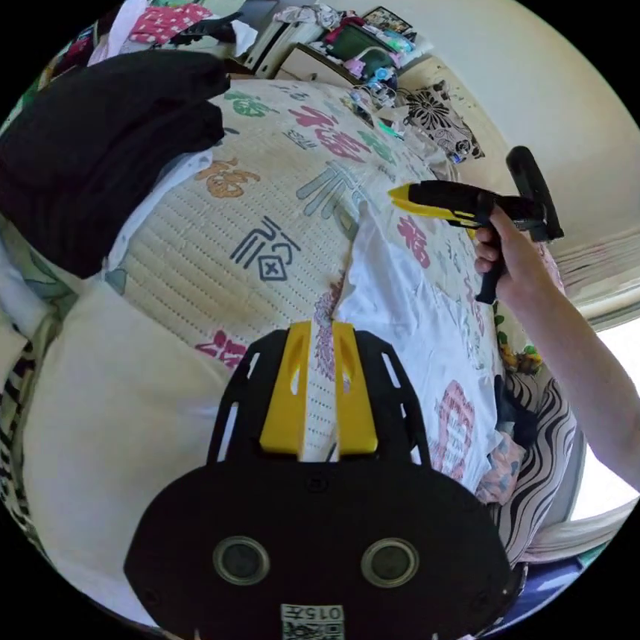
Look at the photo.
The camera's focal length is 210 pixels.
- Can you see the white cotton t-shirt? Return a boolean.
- True
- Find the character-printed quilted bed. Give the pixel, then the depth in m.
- (207, 251), 0.16 m
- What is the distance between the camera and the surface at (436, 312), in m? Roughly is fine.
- About 0.37 m.
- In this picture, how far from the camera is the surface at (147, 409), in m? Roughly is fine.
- About 0.11 m.
